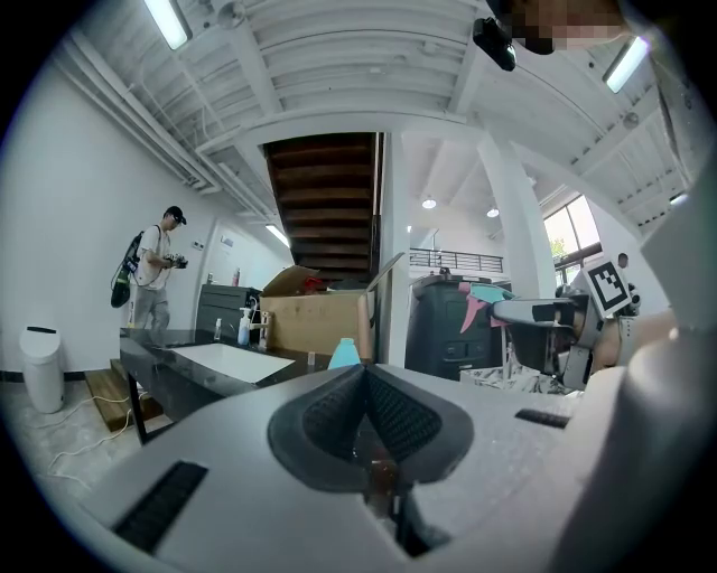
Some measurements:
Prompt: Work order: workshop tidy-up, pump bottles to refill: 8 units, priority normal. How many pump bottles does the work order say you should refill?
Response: The work order says to refill 8 units.

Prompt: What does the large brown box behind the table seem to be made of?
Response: Cardboard

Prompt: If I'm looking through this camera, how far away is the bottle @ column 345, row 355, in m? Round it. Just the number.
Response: 0.3

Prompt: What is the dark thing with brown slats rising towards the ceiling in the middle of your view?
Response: It is a staircase seen from below.

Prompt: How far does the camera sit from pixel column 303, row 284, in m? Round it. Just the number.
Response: 1.2

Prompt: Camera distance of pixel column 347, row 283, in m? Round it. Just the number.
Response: 1.7

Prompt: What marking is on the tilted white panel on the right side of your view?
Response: A black-and-white square fiducial marker

